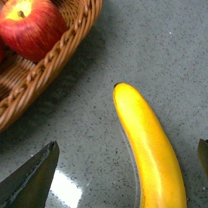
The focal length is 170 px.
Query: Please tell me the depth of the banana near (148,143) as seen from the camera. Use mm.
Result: It's 153 mm away.
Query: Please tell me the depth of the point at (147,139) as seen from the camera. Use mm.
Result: It's 155 mm away.
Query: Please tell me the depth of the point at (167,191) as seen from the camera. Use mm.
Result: It's 137 mm away.
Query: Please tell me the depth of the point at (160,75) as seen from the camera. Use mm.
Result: It's 227 mm away.
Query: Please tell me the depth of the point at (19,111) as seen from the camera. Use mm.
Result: It's 151 mm away.
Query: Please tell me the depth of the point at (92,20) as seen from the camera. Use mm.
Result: It's 184 mm away.
